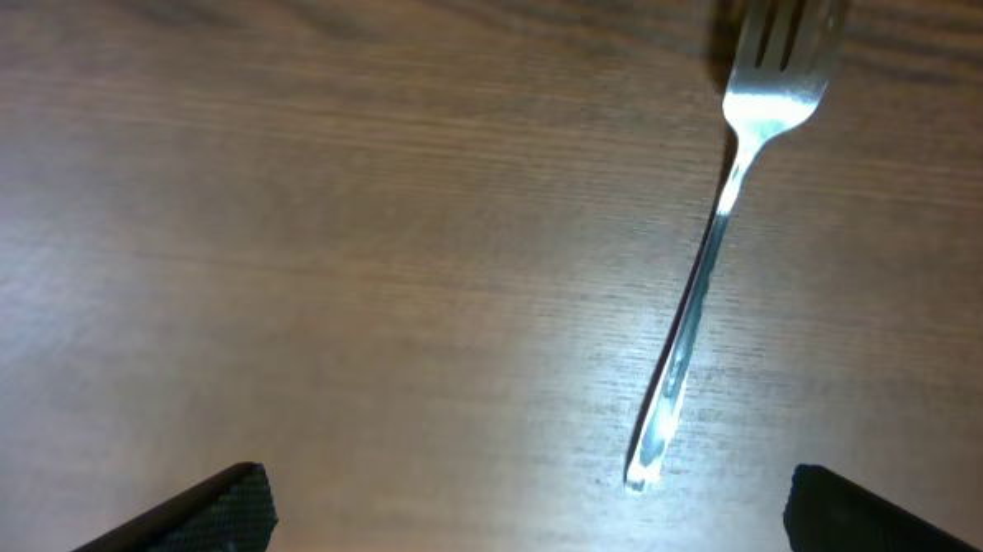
[request] wrist view, how much up or down to line the jaws with the fork?
1. down: 0.077 m
2. up: 0.077 m
[reply] 2
[request] Determine the left-right offset of the fork from the fingertips.
1. right: 0.071 m
2. left: 0.071 m
[reply] 1
[request] Along the approach vector, what's the offset from the TCP to the fork?
1. 0.014 m
2. 0.025 m
3. 0.086 m
4. 0.047 m
[reply] 3
